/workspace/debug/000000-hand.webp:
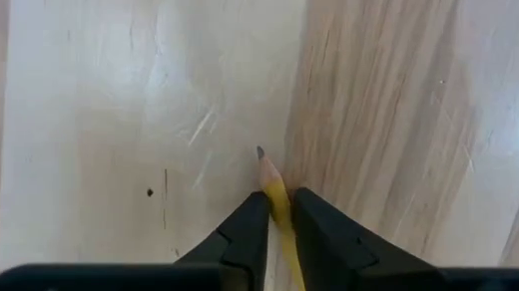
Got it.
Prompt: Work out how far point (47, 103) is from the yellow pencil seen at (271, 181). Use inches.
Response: 3

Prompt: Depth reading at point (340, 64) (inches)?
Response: 4

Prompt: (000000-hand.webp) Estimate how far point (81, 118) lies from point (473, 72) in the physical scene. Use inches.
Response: 5

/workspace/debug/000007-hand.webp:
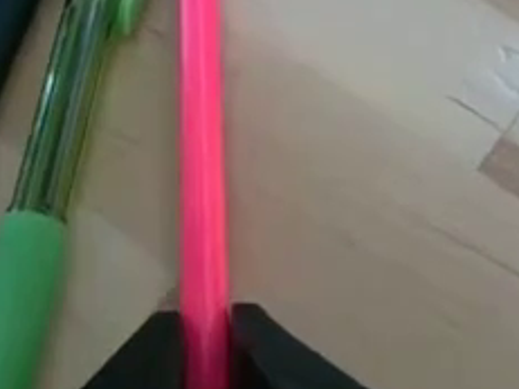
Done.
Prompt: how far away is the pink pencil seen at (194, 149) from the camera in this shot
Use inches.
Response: 4

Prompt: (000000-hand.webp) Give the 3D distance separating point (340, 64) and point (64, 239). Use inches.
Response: 4

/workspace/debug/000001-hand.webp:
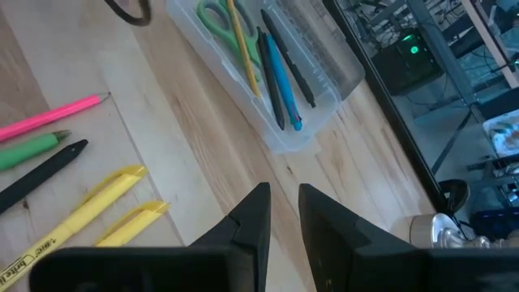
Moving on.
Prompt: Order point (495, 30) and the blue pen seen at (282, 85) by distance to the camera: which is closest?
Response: blue pen seen at (282, 85)

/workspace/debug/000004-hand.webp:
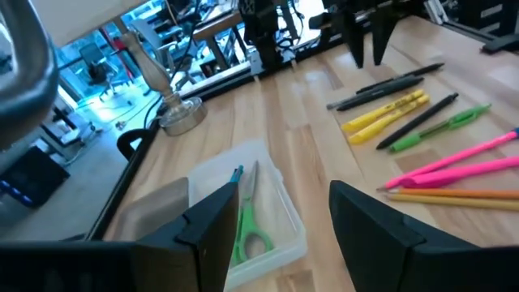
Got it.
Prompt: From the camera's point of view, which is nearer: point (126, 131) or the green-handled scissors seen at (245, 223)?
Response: green-handled scissors seen at (245, 223)

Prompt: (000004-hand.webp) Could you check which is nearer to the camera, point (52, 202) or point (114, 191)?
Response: point (114, 191)

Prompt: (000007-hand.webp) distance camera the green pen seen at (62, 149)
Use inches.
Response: 4

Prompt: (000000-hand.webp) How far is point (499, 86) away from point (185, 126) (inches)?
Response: 4

